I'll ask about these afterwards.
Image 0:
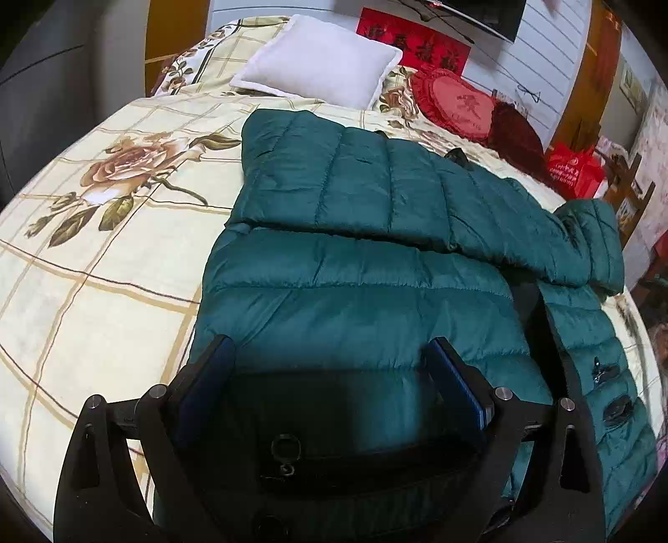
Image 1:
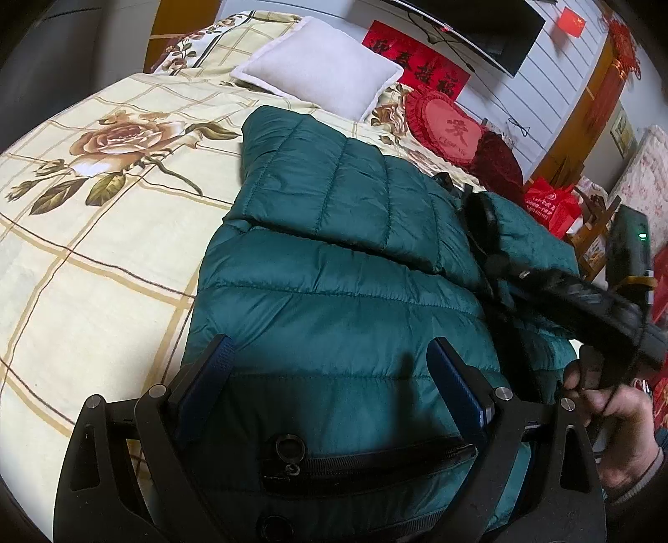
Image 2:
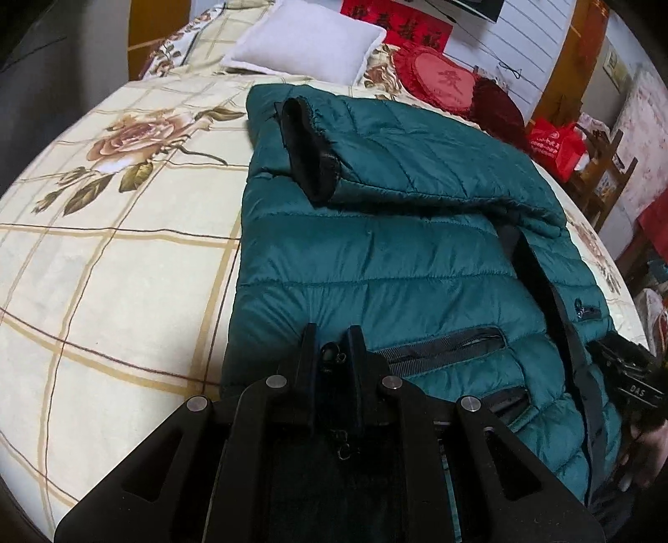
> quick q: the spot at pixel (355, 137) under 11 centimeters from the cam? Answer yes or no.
no
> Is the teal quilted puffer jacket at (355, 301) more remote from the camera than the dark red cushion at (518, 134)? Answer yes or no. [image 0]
no
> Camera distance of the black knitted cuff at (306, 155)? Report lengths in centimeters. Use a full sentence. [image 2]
The black knitted cuff at (306, 155) sits 16.2 centimeters from the camera.
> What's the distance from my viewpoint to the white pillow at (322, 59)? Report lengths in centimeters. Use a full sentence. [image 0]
The white pillow at (322, 59) lies at roughly 52.4 centimeters from the camera.
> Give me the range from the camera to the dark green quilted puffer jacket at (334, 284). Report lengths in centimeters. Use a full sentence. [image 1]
The distance between the camera and the dark green quilted puffer jacket at (334, 284) comes out to 14.5 centimeters.
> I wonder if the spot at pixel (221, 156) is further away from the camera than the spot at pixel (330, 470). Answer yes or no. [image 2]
yes
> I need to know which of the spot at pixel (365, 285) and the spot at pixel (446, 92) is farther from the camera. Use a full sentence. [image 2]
Of the spot at pixel (365, 285) and the spot at pixel (446, 92), the one sitting further away is the spot at pixel (446, 92).
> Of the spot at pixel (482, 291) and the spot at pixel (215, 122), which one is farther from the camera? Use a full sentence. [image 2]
Given the spot at pixel (215, 122) and the spot at pixel (482, 291), the farther one from the lens is the spot at pixel (215, 122).
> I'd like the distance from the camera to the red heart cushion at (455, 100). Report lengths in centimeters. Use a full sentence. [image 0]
The red heart cushion at (455, 100) sits 77.3 centimeters from the camera.
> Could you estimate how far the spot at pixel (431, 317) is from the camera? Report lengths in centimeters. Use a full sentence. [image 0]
The picture puts the spot at pixel (431, 317) at a depth of 13.3 centimeters.
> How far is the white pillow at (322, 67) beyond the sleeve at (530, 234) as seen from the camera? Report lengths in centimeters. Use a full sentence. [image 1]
Measured from the camera, the white pillow at (322, 67) sits behind the sleeve at (530, 234) by 33.9 centimeters.
